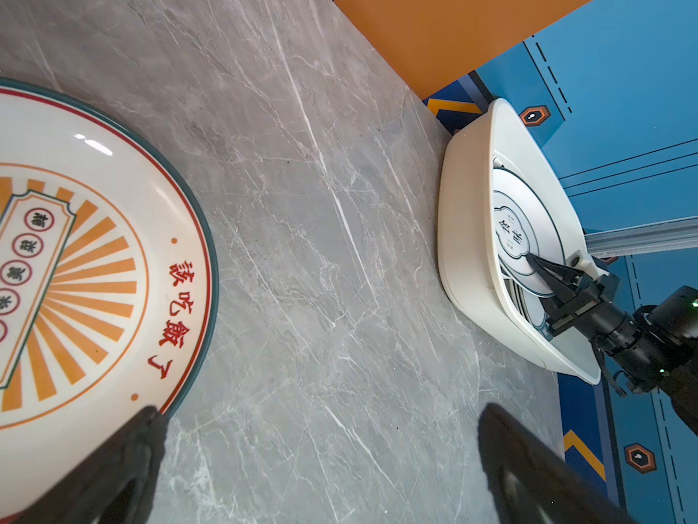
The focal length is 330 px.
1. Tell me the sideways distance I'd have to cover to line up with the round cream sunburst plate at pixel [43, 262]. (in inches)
6 in left
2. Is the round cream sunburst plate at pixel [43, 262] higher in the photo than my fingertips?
yes
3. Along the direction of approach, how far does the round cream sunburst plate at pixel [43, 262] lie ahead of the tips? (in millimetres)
~96 mm
